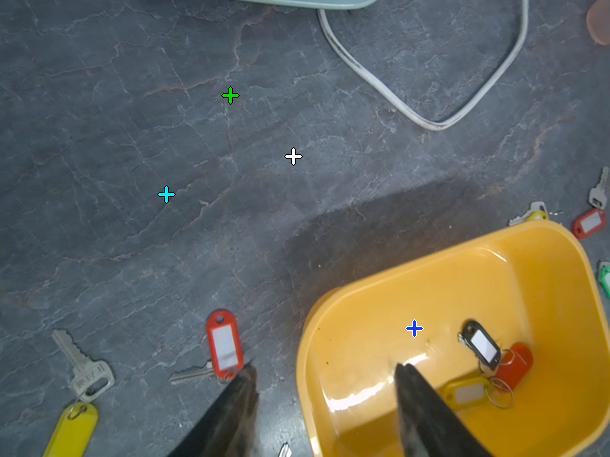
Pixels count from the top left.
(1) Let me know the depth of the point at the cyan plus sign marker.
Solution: About 0.212 m
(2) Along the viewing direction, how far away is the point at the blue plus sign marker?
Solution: About 0.227 m
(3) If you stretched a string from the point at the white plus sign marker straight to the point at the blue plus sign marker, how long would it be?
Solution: About 0.183 m
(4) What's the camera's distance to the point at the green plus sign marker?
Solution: About 0.225 m
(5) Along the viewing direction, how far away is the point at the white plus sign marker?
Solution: About 0.228 m
